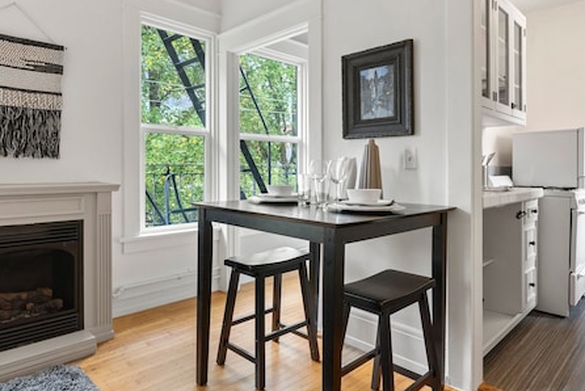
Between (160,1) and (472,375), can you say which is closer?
(472,375)

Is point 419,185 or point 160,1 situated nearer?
point 419,185

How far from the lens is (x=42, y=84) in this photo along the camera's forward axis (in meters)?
2.68

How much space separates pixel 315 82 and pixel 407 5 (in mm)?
765

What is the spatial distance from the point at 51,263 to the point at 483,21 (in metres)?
3.09

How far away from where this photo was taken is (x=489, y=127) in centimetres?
375

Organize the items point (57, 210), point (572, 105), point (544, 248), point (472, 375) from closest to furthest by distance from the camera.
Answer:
point (472, 375) < point (57, 210) < point (544, 248) < point (572, 105)

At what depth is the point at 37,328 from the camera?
7.94 ft

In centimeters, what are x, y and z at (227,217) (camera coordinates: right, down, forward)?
(-32, 10, 199)

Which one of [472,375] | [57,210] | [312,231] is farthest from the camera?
[57,210]

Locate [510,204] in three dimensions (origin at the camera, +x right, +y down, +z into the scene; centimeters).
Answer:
(145, 5, 261)

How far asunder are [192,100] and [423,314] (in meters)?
2.63

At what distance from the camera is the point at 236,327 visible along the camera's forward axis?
2867mm

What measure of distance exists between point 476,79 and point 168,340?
7.89 ft

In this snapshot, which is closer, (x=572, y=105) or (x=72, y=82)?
(x=72, y=82)

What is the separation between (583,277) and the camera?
3.21m

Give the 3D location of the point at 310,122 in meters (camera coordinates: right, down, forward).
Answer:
(0.13, -0.51, 2.73)

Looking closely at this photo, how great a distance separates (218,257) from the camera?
12.1 ft

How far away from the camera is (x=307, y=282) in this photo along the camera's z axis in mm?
2383

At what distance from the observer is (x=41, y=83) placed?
2677mm

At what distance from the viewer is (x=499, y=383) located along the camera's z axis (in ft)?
6.83

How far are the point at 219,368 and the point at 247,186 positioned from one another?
6.23ft

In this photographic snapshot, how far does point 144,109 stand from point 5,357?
1.86 m
